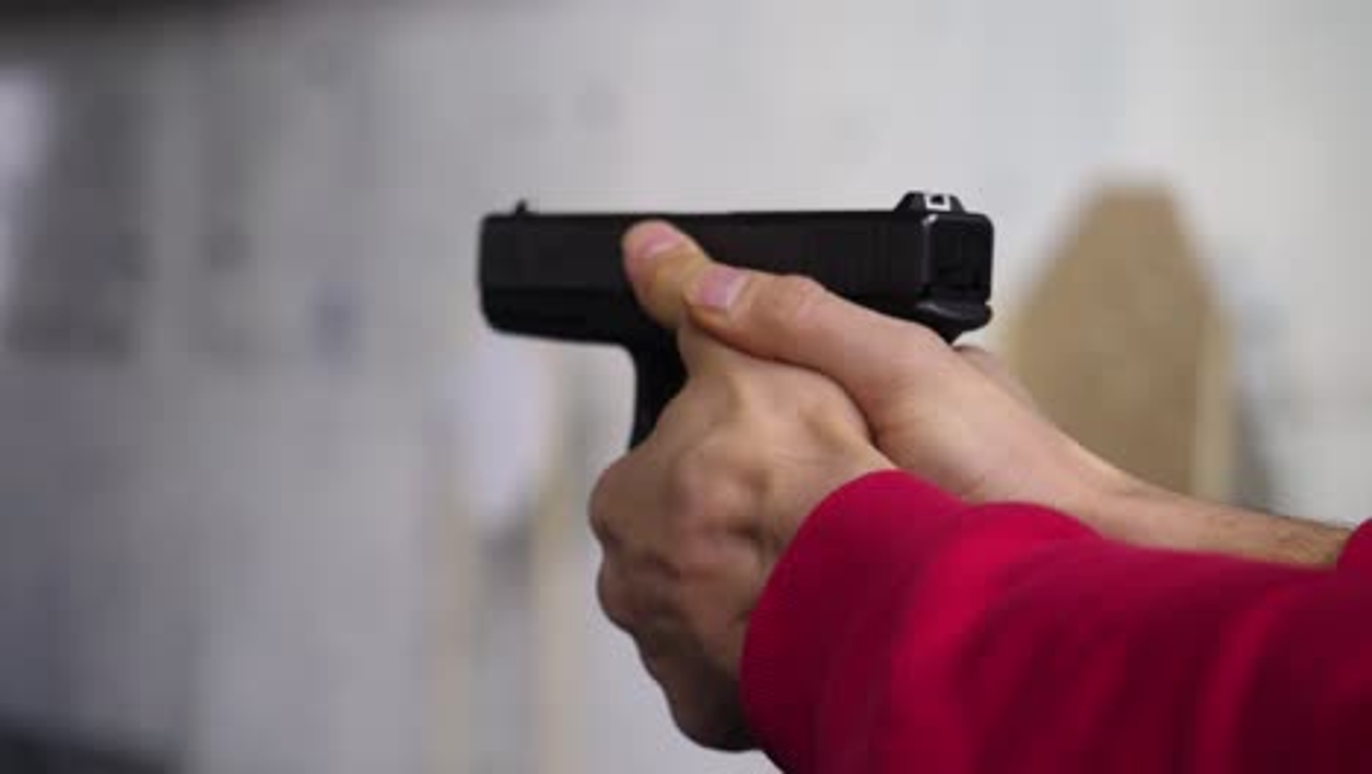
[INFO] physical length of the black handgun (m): 0.183
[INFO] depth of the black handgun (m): 0.787
